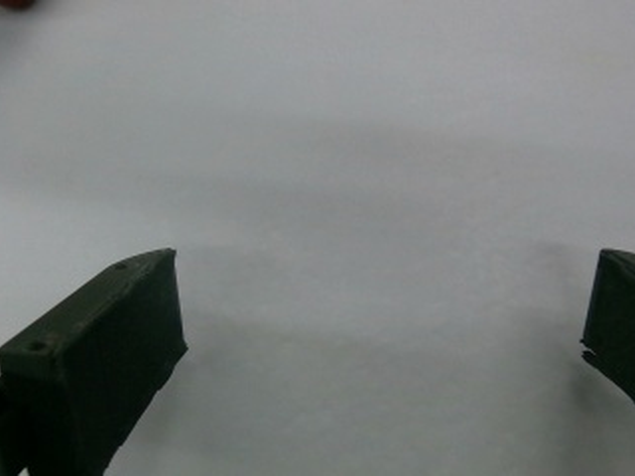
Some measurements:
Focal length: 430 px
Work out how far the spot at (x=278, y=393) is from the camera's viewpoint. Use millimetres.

Around 124 millimetres.

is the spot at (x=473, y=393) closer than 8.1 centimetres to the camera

No.

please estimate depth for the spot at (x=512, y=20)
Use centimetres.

I'd say 18.2 centimetres.

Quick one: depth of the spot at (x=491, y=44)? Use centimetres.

Roughly 17.7 centimetres from the viewpoint.

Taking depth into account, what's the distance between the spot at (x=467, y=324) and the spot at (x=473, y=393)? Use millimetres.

That's roughly 20 millimetres.

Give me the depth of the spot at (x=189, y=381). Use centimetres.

Depth: 12.8 centimetres.

